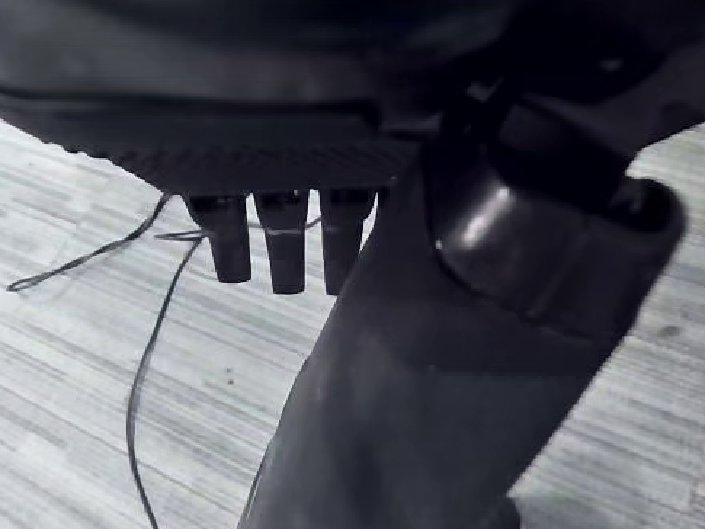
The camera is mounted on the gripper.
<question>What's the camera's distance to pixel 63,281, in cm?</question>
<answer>approximately 75.3 centimeters</answer>
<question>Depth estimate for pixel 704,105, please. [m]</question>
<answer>approximately 0.076 meters</answer>
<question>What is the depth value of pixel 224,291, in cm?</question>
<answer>approximately 71.6 centimeters</answer>
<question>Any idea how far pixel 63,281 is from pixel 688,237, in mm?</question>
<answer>approximately 1006 millimeters</answer>
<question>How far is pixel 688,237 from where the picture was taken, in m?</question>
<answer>approximately 0.658 meters</answer>
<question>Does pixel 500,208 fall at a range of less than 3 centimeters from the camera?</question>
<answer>no</answer>
